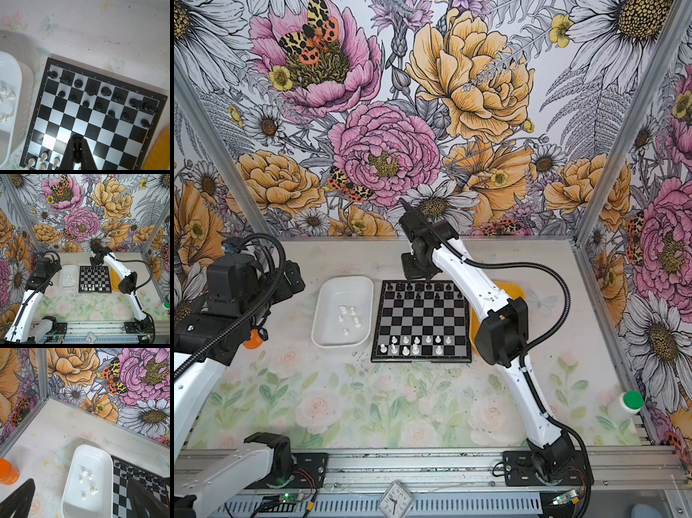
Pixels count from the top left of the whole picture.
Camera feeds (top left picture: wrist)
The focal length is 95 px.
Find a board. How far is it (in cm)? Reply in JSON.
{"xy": [91, 132], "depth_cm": 22.7}
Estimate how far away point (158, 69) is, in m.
0.217
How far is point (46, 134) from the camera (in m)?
0.244
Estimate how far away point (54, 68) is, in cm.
23.3
